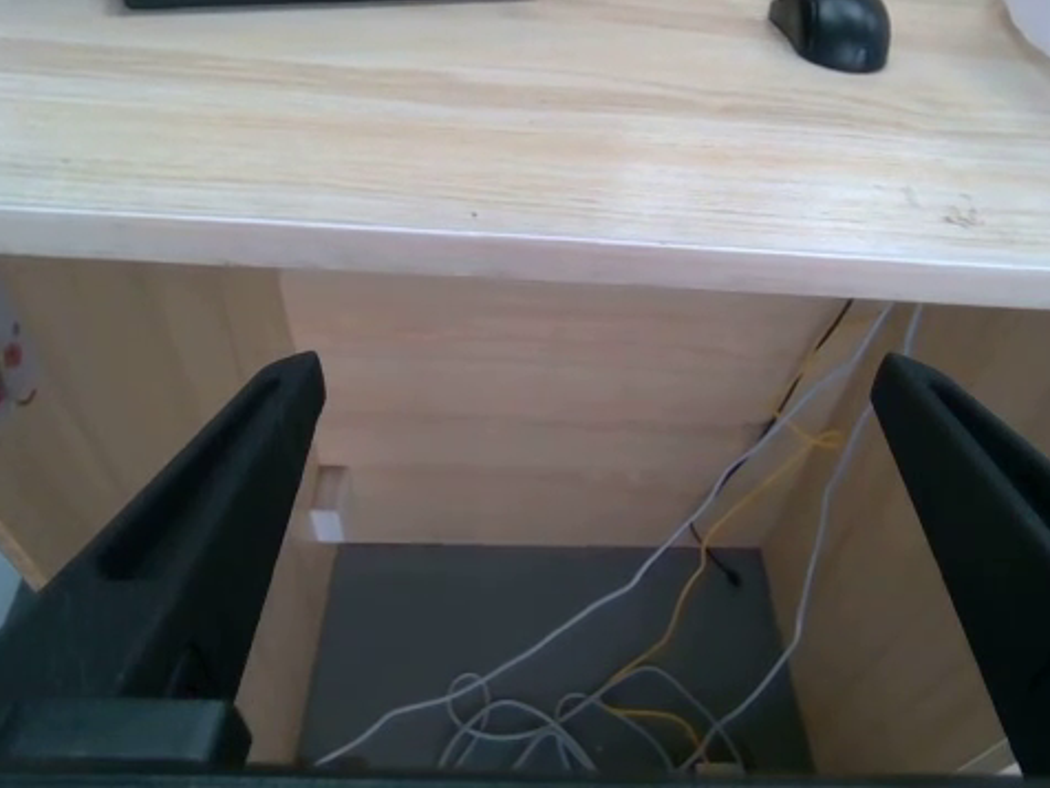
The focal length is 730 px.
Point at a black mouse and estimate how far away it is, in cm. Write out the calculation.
Pixel: (830, 25)
Endpoints: (781, 34), (890, 34)
Size in the image = 890 − 781 = 109 px
True size ≈ 5.5 cm
Distance = focal length × true size / size in the image = 730 × 5.5 / 109 = 36.8 cm
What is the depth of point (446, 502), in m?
1.132
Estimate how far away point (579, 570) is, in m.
1.184
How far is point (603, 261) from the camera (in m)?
0.261
